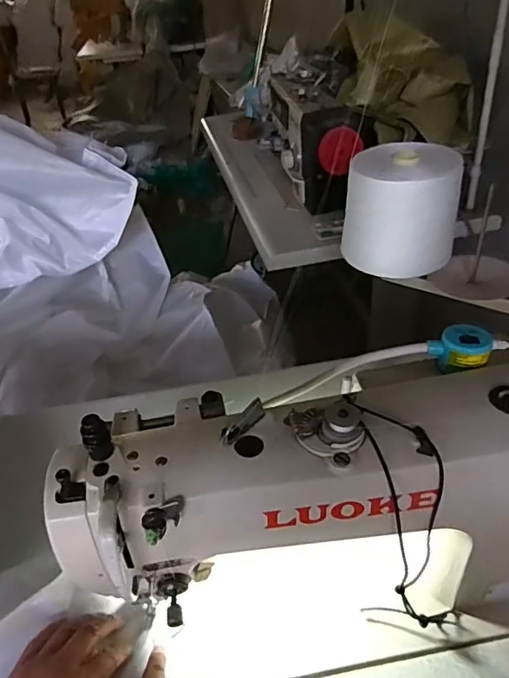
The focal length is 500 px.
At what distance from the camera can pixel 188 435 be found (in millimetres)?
373

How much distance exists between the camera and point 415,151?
770 mm

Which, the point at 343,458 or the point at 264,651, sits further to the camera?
the point at 264,651

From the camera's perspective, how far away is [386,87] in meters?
1.13

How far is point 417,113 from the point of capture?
104.4cm

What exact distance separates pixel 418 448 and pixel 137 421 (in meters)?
0.22

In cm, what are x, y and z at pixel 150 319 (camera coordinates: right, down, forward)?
(-30.1, -5.4, 142.6)

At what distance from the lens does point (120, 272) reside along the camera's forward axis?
4.857 feet

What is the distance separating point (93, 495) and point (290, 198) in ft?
3.62

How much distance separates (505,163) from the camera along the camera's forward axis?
128.1 cm

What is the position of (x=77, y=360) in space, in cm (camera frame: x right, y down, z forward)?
(-39.9, 4.9, 110.2)

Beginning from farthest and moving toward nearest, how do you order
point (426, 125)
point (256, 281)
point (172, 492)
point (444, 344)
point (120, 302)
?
point (256, 281), point (120, 302), point (426, 125), point (444, 344), point (172, 492)

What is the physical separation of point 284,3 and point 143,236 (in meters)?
1.53

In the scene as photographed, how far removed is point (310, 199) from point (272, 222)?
0.14 meters

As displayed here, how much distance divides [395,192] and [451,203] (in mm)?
76

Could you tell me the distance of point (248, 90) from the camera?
7.017ft

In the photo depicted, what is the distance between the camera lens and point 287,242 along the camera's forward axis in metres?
1.27

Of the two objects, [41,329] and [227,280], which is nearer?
[41,329]

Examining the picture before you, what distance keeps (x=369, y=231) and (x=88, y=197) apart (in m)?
0.71

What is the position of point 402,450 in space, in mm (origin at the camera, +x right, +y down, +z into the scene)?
(104, 79, 355)

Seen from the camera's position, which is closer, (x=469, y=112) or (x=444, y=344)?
(x=444, y=344)

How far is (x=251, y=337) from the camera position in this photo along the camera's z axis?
4.443 feet

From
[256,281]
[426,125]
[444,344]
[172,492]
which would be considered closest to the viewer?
[172,492]
